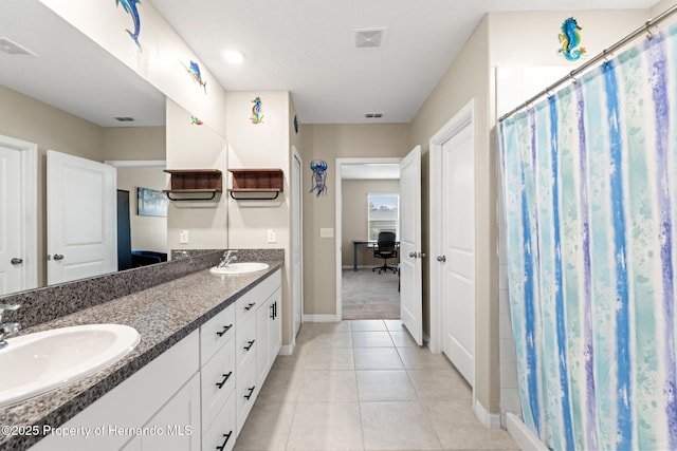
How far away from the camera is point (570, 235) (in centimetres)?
116

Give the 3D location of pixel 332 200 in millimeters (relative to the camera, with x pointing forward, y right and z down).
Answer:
(3547, -71, -309)

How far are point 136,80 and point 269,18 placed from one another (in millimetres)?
843

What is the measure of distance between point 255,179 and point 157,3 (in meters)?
1.33

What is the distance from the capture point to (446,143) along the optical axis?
8.35 ft

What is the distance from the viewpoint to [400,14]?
1.74m

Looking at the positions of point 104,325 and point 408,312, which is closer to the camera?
point 104,325

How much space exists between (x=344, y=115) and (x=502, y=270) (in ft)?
7.87

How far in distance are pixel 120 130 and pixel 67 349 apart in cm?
98

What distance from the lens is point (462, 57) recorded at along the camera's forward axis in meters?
2.06

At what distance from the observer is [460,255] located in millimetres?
2291

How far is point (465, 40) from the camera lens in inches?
78.1

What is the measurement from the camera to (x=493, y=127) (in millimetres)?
1692

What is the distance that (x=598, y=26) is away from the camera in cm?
171

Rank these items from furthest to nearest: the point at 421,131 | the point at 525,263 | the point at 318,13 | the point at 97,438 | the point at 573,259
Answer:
the point at 421,131, the point at 318,13, the point at 525,263, the point at 573,259, the point at 97,438

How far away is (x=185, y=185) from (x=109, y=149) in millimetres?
793

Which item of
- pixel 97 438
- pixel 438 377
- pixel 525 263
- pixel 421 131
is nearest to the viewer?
pixel 97 438

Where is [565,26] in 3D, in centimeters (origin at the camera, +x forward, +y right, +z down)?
(170, 133, -116)

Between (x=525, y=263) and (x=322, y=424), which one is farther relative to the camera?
(x=322, y=424)

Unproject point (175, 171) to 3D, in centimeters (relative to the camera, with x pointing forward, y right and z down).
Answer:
(190, -106, -35)

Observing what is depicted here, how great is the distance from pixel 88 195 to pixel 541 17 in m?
2.52

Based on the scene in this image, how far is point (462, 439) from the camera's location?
5.32ft

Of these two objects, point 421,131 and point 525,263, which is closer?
point 525,263
